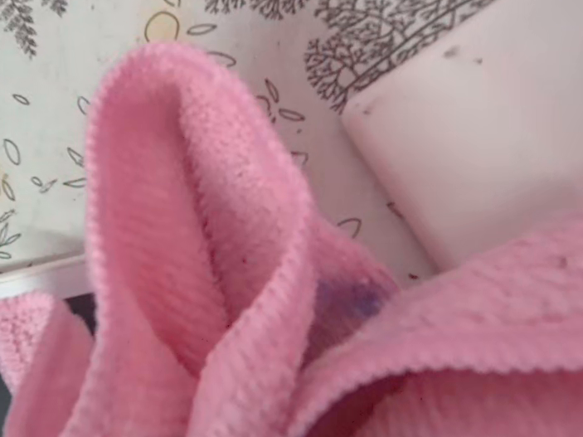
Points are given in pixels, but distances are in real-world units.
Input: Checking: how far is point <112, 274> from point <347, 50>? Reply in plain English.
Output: 0.063 m
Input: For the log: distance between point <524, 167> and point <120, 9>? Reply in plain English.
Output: About 0.089 m.
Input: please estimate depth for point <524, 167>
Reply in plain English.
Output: Looks like 0.106 m.
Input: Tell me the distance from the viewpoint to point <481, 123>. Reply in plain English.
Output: Its depth is about 0.109 m.
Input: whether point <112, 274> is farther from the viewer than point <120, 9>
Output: no
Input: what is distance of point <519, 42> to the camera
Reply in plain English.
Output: The depth is 0.110 m.
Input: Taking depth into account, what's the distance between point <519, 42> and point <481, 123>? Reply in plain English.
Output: That's roughly 0.015 m.
